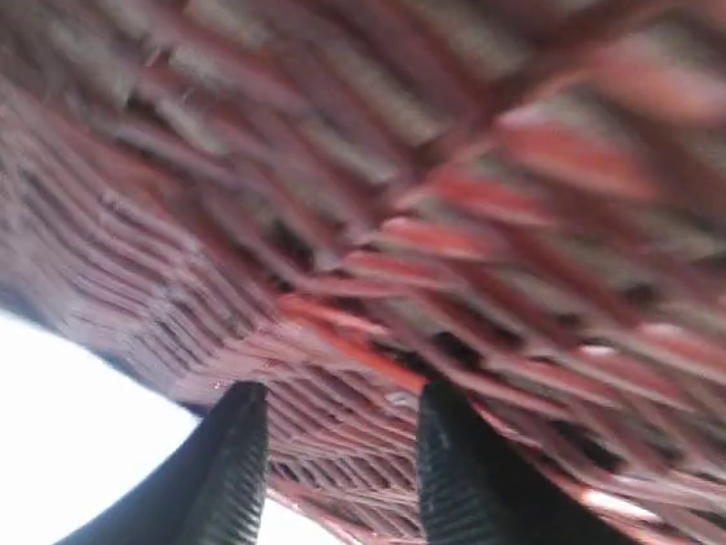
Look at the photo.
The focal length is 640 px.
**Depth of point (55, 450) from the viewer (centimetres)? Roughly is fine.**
The distance between the lens and point (55, 450) is 28 centimetres.

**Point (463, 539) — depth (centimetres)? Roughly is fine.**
The z-distance from the camera to point (463, 539) is 9 centimetres.

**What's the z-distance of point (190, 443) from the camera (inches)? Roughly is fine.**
The camera sees point (190, 443) at a depth of 4 inches.

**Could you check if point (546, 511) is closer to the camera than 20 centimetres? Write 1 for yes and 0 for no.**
1

